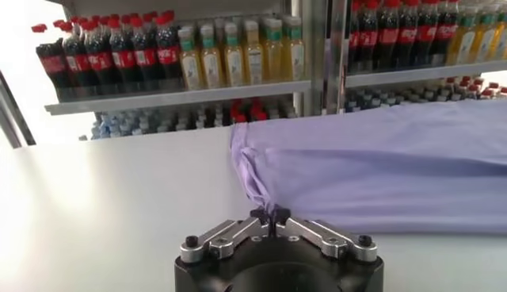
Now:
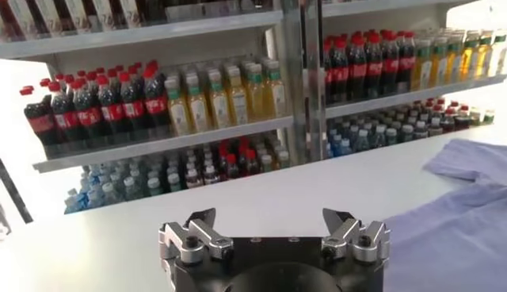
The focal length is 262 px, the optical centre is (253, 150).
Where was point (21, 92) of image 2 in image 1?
[33, 29]
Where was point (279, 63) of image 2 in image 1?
[301, 22]
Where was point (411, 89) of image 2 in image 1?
[446, 63]
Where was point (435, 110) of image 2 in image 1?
[470, 91]
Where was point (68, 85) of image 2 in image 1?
[81, 27]
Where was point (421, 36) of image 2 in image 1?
[467, 3]
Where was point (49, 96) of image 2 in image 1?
[62, 38]
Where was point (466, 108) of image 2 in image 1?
[505, 90]
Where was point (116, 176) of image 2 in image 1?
[126, 127]
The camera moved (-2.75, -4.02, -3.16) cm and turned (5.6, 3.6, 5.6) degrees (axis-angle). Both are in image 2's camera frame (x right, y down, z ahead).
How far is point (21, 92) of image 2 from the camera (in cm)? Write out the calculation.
Same point in image 1: (33, 29)
Lens distortion: small
Without the rotation = (33, 29) rotated by (-5.6, -3.6, -5.6) degrees = (2, 76)
Disparity in x = 2 - 21 = -19 px
Pixels from centre = 2 - 253 = -251 px
Depth = (focal length * move right - pixels from centre * move ahead) / disparity = (262 * (-2.75) - (-251) * (-3.16)) / (-19) = (-720.5 - 793.16) / (-19) = -1513.66 / (-19) = 79.7 cm
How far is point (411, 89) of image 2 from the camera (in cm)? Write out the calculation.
Same point in image 1: (446, 63)
Lens distortion: small
Without the rotation = (446, 63) rotated by (-5.6, -3.6, -5.6) degrees = (409, 77)
Disparity in y = 77 - 89 = -12 px
Pixels from centre = 77 - 150 = -73 px
Depth = (focal length * move down - pixels from centre * move ahead) / disparity = (262 * (-4.02) - (-73) * (-3.16)) / (-12) = (-1053.24 - 230.68) / (-12) = -1283.92 / (-12) = 107.0 cm
